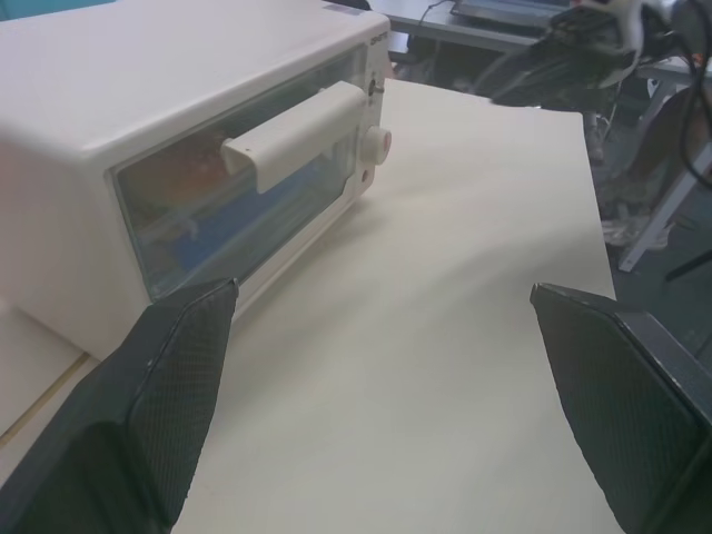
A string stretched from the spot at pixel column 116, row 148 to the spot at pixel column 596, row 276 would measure 39.6 cm.
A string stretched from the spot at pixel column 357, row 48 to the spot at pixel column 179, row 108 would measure 17.1 cm.
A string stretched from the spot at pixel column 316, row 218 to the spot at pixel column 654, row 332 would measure 31.2 cm.
